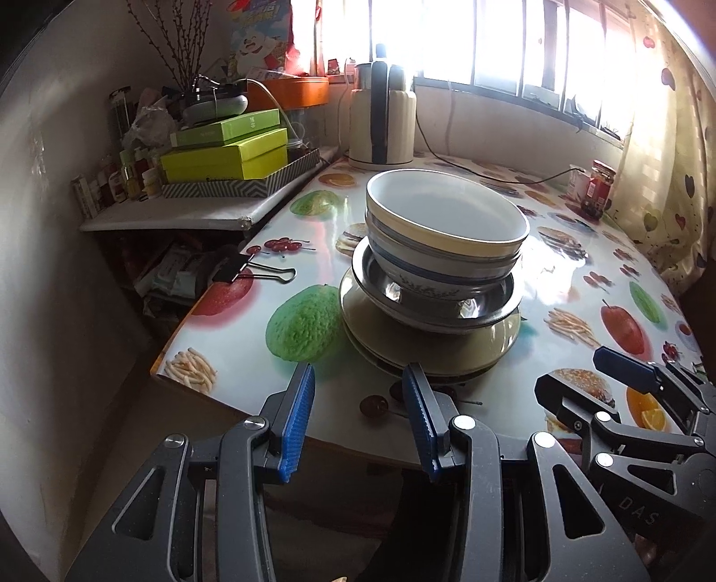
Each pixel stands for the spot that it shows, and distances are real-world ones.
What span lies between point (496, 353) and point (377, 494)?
0.479 meters

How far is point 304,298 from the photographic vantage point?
0.850 ft

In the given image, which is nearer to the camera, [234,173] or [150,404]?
[234,173]

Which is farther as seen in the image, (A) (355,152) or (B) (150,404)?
(B) (150,404)

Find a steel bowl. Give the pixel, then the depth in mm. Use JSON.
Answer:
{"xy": [492, 304], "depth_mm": 166}

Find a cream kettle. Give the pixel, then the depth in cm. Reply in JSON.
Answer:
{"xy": [383, 116], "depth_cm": 40.0}

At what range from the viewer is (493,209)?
182mm

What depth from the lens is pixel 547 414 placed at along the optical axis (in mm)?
162

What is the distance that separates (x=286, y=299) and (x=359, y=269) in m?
0.100

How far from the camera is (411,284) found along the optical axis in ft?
0.523

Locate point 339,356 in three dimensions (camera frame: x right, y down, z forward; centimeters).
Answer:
(-1.3, 4.4, 21.2)

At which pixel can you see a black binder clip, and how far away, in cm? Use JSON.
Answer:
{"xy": [230, 269], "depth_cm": 29.4}

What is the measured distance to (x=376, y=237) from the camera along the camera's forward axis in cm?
16.1

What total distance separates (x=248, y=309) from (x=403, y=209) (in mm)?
167

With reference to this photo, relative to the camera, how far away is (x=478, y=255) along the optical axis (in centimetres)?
13.1

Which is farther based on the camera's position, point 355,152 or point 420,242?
point 355,152

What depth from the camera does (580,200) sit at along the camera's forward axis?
491mm

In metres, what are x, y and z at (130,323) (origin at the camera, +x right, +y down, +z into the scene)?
(-0.867, 0.089, 0.791)

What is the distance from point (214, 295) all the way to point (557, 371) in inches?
13.47

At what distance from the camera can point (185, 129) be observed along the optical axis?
1.371 feet
